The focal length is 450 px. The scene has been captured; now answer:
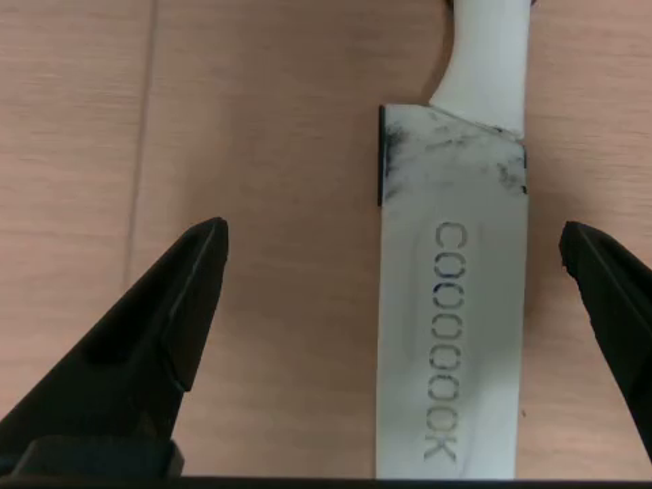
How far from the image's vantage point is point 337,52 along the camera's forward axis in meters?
0.159

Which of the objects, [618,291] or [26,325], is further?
[26,325]

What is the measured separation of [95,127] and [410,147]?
0.113 meters

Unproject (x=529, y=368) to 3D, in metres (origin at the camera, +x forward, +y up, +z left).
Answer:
(0.145, -0.042, -0.069)

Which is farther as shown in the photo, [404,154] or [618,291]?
[404,154]

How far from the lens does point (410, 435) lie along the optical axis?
0.140m

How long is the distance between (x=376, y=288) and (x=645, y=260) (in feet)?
0.308

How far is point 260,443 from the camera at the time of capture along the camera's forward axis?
0.501 feet

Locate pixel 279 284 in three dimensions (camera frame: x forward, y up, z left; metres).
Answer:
(0.155, -0.014, 0.016)

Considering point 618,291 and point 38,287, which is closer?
point 618,291

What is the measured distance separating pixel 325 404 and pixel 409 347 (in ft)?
0.118

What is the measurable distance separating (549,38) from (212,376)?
0.553 ft

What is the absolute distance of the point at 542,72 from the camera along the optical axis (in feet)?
0.495

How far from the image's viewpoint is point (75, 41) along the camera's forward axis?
17.0 cm

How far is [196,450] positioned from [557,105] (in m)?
0.174

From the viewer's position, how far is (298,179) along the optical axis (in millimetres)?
157

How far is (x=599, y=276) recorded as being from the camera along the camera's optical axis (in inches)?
4.12

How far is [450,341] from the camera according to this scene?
5.48 inches

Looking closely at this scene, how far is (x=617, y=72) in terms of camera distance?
0.148m

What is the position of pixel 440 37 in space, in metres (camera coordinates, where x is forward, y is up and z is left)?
(0.155, 0.074, -0.041)

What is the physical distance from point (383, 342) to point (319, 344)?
2.3 cm
